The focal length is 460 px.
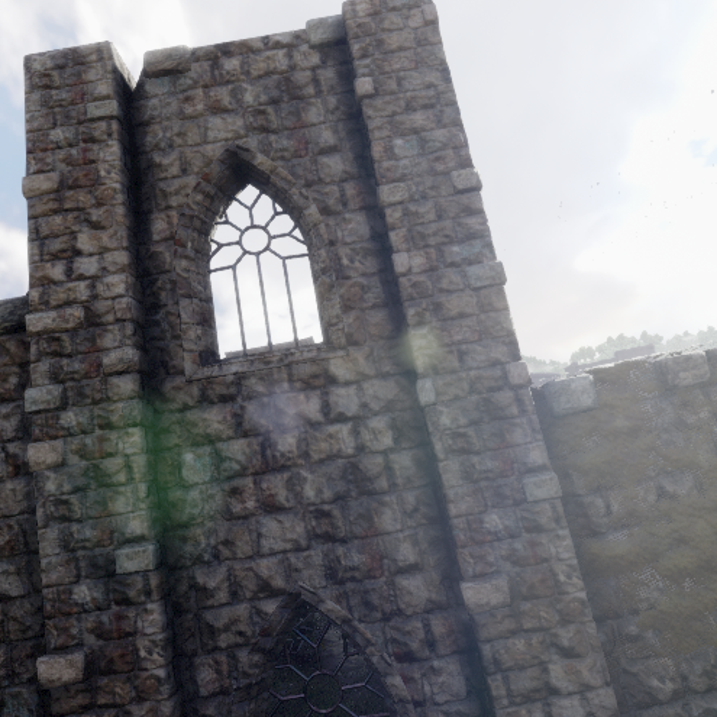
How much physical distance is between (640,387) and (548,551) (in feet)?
7.89

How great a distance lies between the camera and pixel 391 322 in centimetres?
612

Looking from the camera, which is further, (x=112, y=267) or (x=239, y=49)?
(x=239, y=49)

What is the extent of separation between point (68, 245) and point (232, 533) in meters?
4.28

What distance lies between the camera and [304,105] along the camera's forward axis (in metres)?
6.90

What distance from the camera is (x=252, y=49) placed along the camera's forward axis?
7.17 m

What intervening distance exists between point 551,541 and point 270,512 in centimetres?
328

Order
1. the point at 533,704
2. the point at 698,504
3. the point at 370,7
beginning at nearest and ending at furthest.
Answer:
the point at 533,704 < the point at 698,504 < the point at 370,7

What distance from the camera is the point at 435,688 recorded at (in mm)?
5110

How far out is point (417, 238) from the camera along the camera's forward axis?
19.8ft

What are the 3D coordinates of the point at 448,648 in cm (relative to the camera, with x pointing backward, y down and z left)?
(-521, 334, -103)

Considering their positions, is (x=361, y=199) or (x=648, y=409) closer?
(x=648, y=409)

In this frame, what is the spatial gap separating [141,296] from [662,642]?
7.67 m

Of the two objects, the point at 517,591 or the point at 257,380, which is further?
the point at 257,380

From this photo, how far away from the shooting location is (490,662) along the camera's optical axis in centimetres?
489

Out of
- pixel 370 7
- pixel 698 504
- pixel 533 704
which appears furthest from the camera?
pixel 370 7

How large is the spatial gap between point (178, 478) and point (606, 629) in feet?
17.6

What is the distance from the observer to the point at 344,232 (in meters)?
6.43

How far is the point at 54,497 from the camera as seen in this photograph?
5.35m

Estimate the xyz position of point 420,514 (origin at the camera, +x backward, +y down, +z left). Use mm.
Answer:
(-5543, 1900, -754)

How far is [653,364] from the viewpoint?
19.4ft

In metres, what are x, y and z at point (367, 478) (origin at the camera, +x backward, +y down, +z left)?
(-5.65, 1.48, -0.11)

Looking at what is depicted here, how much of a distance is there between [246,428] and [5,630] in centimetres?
366
